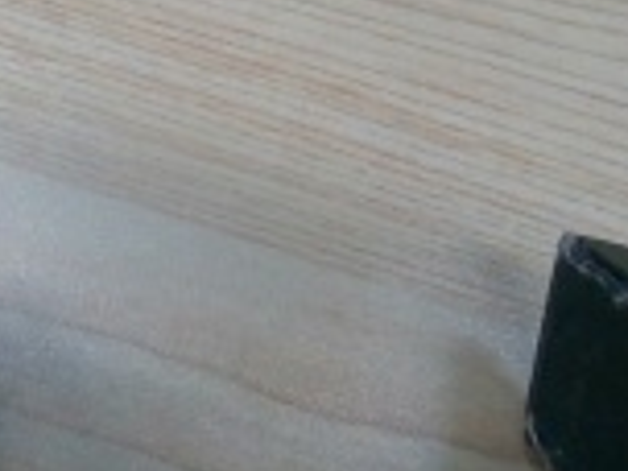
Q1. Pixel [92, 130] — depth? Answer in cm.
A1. 16.4 cm

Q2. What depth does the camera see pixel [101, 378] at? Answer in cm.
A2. 14.1 cm

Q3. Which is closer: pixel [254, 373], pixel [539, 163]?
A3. Pixel [254, 373]

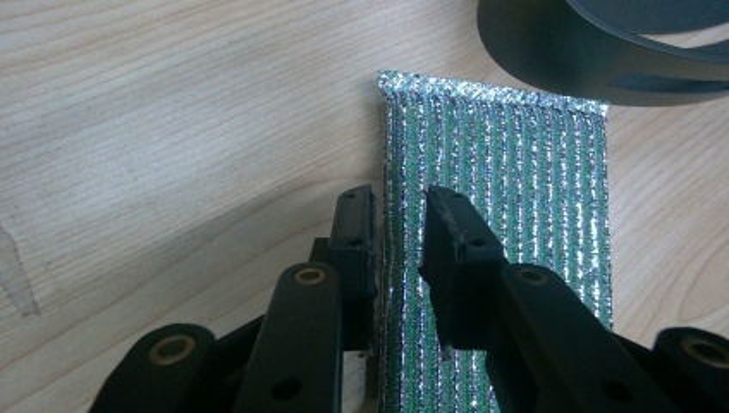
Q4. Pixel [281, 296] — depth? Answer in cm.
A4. 6.8 cm

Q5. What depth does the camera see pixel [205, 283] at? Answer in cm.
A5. 12.3 cm

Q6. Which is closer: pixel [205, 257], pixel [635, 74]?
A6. Pixel [205, 257]

